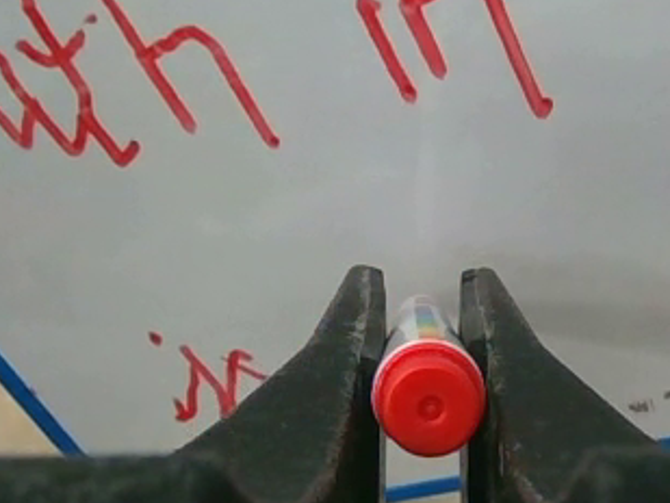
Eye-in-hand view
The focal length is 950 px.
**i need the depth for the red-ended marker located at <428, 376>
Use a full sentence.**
Measured from the camera, the red-ended marker located at <428, 376> is 9.0 cm away.

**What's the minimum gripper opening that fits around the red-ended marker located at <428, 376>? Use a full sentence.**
Edge to edge, the red-ended marker located at <428, 376> spans 1.1 cm.

